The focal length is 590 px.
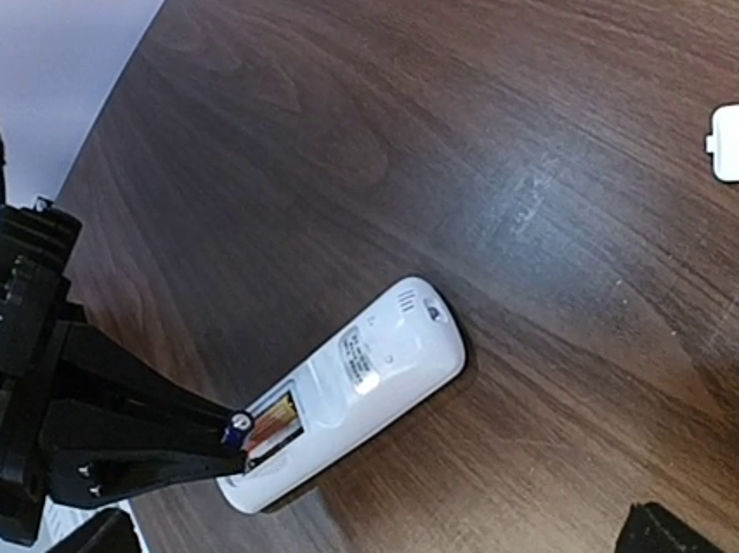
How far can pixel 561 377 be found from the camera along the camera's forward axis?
195 mm

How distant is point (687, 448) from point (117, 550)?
0.523 feet

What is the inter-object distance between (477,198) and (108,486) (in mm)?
192

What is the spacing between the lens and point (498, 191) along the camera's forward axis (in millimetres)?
231

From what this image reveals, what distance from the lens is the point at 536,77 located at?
0.761ft

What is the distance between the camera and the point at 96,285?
46.2 centimetres

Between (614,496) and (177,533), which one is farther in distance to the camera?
(177,533)

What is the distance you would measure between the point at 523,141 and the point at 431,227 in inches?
2.11

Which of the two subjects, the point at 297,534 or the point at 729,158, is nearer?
the point at 729,158

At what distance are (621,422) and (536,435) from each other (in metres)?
0.03

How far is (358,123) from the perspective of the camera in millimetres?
298

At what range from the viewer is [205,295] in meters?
0.35

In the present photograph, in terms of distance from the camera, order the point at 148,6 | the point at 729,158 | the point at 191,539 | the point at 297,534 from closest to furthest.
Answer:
the point at 729,158
the point at 297,534
the point at 191,539
the point at 148,6

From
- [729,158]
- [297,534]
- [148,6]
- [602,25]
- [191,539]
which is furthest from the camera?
[148,6]

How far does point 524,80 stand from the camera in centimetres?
23.5

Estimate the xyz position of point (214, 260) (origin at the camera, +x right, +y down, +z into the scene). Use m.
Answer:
(-0.094, -0.009, 0.349)

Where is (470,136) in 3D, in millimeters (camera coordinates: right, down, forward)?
(44, -60, 247)

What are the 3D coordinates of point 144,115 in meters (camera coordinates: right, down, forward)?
(-0.204, -0.143, 0.492)

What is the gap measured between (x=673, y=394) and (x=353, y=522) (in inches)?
5.49

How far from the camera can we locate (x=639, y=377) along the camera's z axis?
0.18 metres

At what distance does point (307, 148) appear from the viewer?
12.56 inches

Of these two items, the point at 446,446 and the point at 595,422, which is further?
the point at 446,446

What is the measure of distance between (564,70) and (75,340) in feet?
0.73
